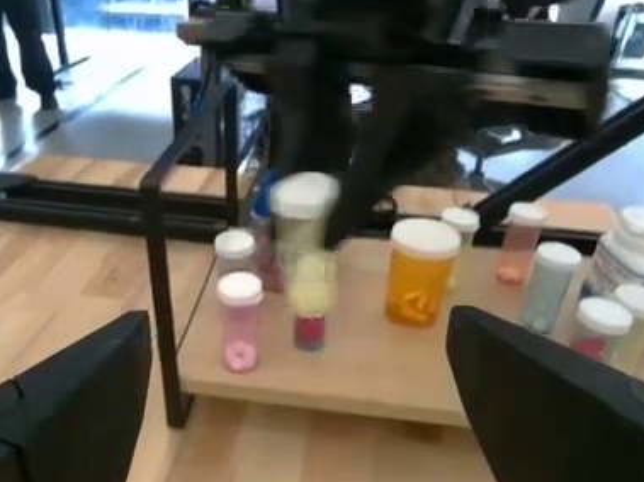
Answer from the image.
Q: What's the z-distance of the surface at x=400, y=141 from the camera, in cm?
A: 22.3 cm from the camera.
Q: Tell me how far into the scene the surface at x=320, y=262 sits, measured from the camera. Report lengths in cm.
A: About 24.1 cm from the camera.
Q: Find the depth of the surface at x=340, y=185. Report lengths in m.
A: Roughly 0.226 m.
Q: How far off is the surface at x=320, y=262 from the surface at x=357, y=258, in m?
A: I get 0.236 m.
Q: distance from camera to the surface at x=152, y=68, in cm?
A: 407.9 cm or so.
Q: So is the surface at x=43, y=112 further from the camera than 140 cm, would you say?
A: Yes.
